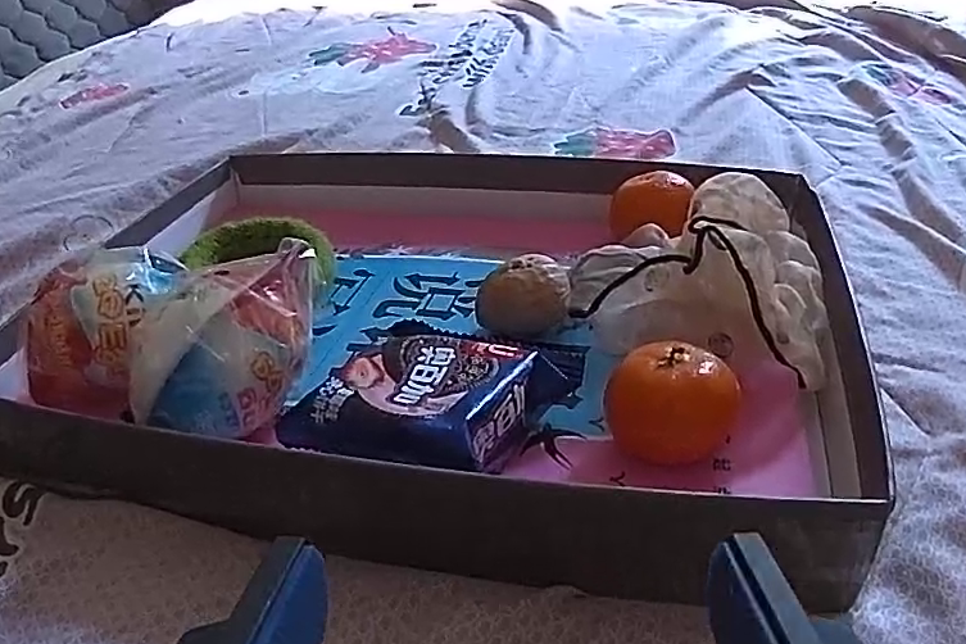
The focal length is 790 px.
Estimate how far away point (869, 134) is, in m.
0.477
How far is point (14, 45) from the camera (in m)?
0.810
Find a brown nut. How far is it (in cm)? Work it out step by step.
Location: (522, 294)
Endpoints: (477, 297), (568, 297)
Apparent size = 568 - 477 = 91 px
Physical size ≈ 3.2 cm
Depth = focal length · physical size / apparent size = 790 · 3.2 / 91 = 27.8 cm
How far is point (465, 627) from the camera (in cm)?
18.3
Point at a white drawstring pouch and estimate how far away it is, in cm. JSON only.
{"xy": [738, 272], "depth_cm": 24.2}
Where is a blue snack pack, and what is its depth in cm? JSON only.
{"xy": [430, 407], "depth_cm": 21.2}
